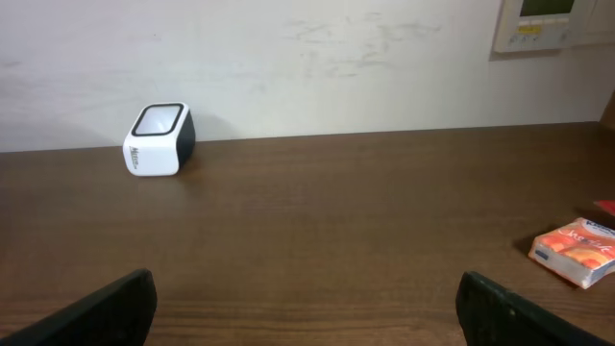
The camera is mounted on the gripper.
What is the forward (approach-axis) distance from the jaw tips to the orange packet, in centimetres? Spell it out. seventeen centimetres
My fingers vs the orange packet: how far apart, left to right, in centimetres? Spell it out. right: twenty-five centimetres
